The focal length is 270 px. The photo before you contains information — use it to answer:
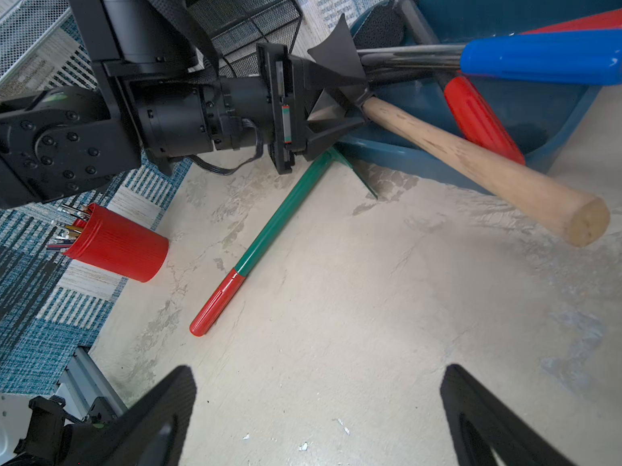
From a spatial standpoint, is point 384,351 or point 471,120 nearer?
point 471,120

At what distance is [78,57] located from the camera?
0.621m

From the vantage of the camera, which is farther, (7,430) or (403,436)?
(7,430)

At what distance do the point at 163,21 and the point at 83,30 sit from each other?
4.9cm

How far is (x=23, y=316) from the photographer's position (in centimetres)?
59.7

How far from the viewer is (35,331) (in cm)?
61.2

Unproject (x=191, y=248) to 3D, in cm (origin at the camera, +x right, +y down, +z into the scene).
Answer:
(-25.1, 3.0, 57.7)

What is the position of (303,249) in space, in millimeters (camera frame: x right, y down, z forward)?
(-10, 23, 403)

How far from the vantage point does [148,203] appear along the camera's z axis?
753 millimetres

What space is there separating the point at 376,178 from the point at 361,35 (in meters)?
0.220

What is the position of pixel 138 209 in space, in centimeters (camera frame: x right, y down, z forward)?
(-46.4, -5.9, 73.6)

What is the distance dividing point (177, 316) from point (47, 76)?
0.563 meters

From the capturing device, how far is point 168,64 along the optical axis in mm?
202

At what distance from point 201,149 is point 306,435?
288 millimetres

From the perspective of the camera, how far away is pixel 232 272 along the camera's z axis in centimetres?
43.1

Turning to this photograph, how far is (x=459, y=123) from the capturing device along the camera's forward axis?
23.9 cm

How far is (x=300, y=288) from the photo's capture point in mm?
376

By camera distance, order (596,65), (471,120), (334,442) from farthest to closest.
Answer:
(334,442) > (471,120) > (596,65)

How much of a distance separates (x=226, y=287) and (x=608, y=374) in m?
0.419

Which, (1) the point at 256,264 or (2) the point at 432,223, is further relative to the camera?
(1) the point at 256,264

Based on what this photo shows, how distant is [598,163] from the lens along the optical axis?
0.801 feet

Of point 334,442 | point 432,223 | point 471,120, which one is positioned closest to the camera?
point 471,120

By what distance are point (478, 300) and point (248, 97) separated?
26.9 centimetres
